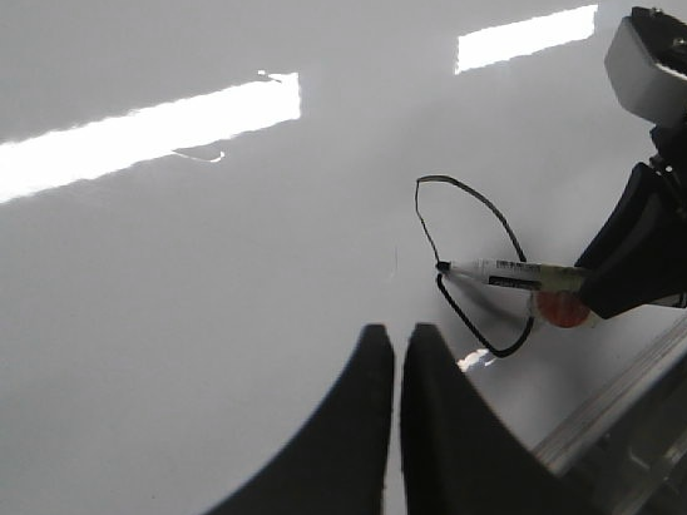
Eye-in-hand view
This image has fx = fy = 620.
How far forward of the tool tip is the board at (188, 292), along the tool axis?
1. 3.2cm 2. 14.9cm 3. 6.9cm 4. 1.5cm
2
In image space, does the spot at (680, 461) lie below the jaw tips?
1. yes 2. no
1
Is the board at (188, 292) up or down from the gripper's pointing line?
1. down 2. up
1
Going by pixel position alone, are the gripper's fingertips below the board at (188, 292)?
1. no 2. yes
2
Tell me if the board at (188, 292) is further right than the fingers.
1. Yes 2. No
2
